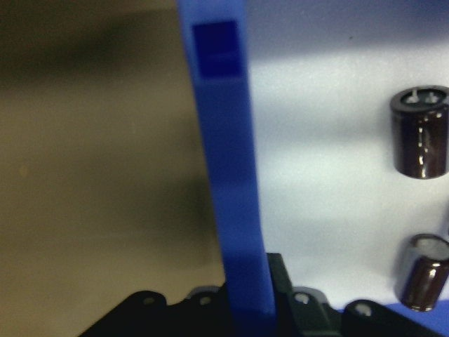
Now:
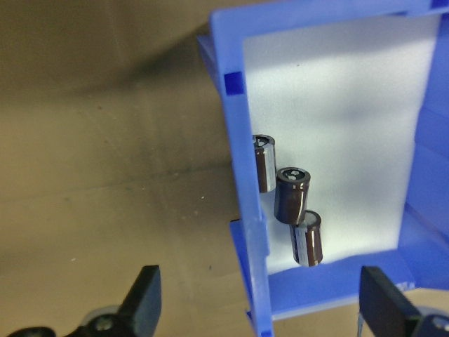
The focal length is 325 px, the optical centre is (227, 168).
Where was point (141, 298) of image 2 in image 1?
on the gripper
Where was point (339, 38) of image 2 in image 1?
out of view
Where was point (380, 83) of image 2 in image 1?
out of view
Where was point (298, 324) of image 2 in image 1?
out of view
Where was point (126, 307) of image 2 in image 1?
on the gripper
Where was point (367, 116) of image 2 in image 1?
out of view
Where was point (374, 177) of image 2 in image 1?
out of view
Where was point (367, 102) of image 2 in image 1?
out of view
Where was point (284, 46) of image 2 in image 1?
out of view
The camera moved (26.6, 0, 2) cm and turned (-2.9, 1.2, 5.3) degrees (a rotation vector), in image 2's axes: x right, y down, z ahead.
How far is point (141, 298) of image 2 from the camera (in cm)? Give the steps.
In image 1: it moves with the camera, so can't triangulate
Depth by eye: about 11.6 cm
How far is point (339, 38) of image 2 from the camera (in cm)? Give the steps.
In image 1: out of view, so can't triangulate
Depth by eye: about 27.1 cm
